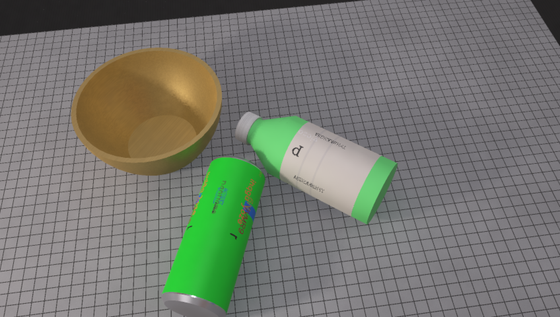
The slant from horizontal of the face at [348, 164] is 11°.
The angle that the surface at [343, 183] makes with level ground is 43°.
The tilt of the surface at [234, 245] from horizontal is 52°.
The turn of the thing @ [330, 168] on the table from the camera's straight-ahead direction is 57°.
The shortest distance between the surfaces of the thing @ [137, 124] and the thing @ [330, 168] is 1.8 centimeters.
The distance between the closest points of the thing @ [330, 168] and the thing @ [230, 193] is 0.6 centimeters.
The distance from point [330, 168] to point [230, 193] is 8.8 centimeters.
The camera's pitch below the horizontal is 56°.
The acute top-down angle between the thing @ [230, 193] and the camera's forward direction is 14°.
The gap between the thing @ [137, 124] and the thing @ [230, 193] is 1.4 centimeters.
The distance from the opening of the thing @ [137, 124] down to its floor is 6.5 centimeters.
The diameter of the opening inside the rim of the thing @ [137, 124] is 12.7 centimeters.
